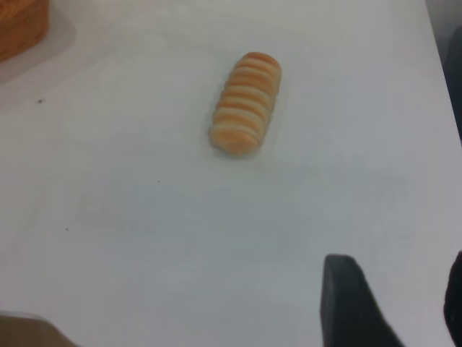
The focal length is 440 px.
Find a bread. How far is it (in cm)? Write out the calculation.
Pixel: (246, 104)
Edge pixels: (221, 95), (270, 111)
Span in pixels = sqrt((270 - 221)^2 + (111 - 95)^2) = 52 px
Actual span ≈ 6.1 cm
Depth = focal length * actual span / span in pixels = 440 * 6.1 / 52 = 51.6 cm
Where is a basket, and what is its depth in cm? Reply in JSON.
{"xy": [23, 17], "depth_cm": 50.3}
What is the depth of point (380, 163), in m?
0.52
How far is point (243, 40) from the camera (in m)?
0.61
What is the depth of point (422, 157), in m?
0.53
